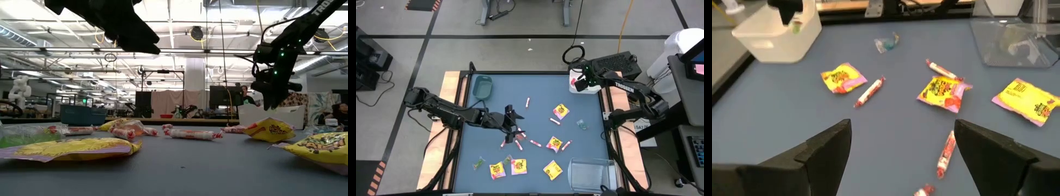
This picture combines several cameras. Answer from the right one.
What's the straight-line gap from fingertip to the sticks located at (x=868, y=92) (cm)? 23.3 cm
